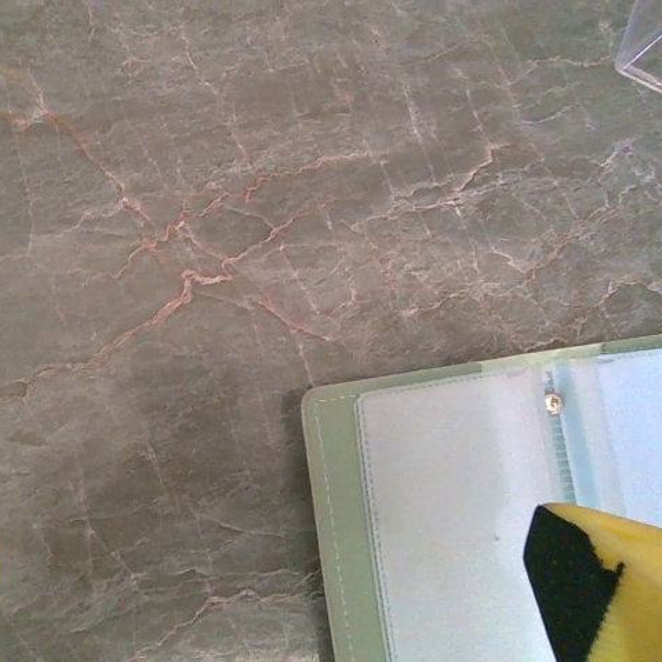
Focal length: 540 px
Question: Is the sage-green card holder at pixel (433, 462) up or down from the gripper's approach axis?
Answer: down

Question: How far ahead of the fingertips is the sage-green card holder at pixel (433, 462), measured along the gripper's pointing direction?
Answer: 0.050 meters

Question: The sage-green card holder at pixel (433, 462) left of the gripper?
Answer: no

